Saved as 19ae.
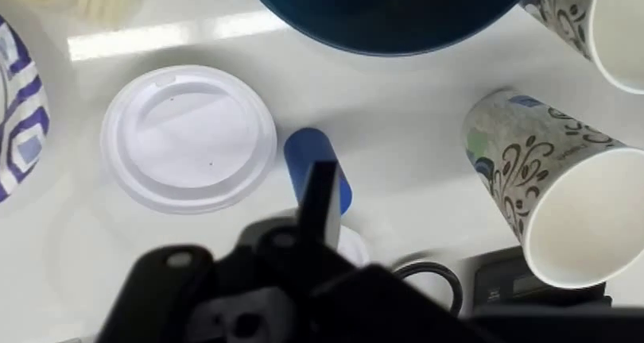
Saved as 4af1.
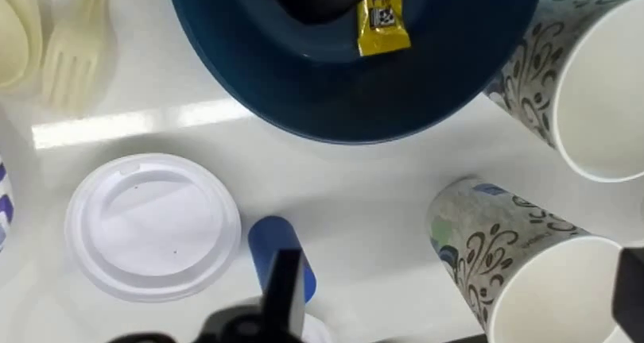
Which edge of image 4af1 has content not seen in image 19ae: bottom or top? Top.
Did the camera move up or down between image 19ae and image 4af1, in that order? Up.
